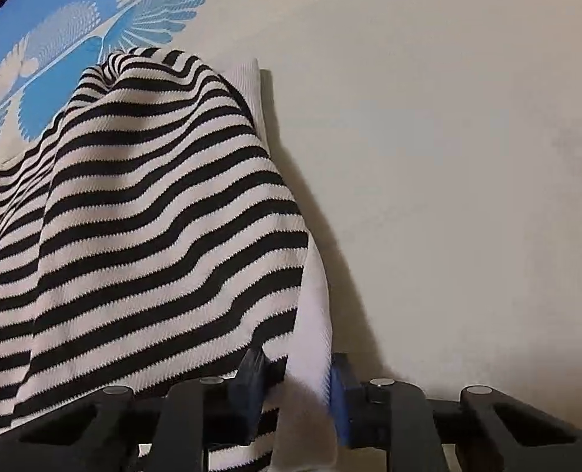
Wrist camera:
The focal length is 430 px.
Distance of the surface at x=350, y=221 from the lens (meters)? Format: JSON
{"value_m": 0.205}
Distance of the surface at x=374, y=240 from the lens (meters)? Format: JSON
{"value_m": 0.196}
Distance of the surface at x=56, y=81 from the lens (meters)? Format: JSON
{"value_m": 0.388}
